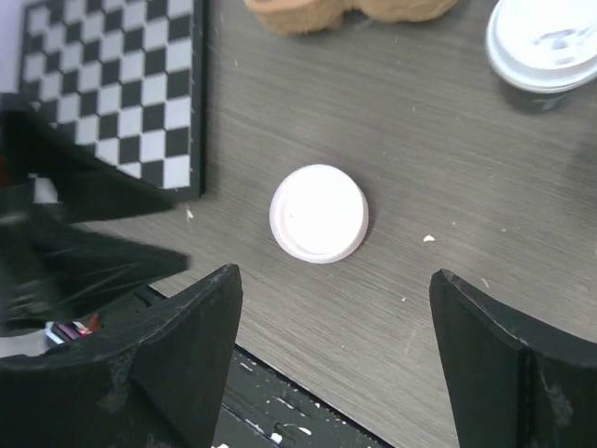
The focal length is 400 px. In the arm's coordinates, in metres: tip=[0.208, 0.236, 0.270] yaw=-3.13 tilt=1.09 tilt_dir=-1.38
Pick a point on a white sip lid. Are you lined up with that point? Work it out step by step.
White sip lid: at (319, 214)
Spot straight below the gripper: (426, 292)
Offset right in the image ≈ -0.090 m
Offset up in the image ≈ 0.073 m
Image right, in the arm's axes = (cos(yaw), sin(yaw)) = (cos(-3.13), sin(-3.13)) = (-1.000, -0.012)
Image up, in the arm's axes = (-sin(yaw), cos(yaw)) = (0.012, -1.000)
Move = offset right * image right + offset up * image up = -0.090 * (-1.000, -0.012) + 0.073 * (0.012, -1.000) = (0.091, -0.072) m
Goal = tip + move = (0.208, 0.236) + (0.091, -0.072) = (0.299, 0.164) m
Length of the move = sqrt(0.091^2 + (-0.072)^2) = 0.116 m
Lined up (within 0.02 m)? 0.116 >= 0.02, so no
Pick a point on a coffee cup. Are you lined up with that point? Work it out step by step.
Coffee cup: at (555, 41)
Spot straight below the gripper: (426, 292)
Offset right in the image ≈ 0.109 m
Offset up in the image ≈ 0.166 m
Image right, in the arm's axes = (cos(yaw), sin(yaw)) = (cos(-3.13), sin(-3.13)) = (-1.000, -0.012)
Image up, in the arm's axes = (-sin(yaw), cos(yaw)) = (0.012, -1.000)
Move = offset right * image right + offset up * image up = 0.109 * (-1.000, -0.012) + 0.166 * (0.012, -1.000) = (-0.107, -0.167) m
Goal = tip + move = (0.208, 0.236) + (-0.107, -0.167) = (0.101, 0.069) m
Length of the move = sqrt((-0.107)^2 + (-0.167)^2) = 0.198 m
Lined up (within 0.02 m)? 0.198 >= 0.02, so no
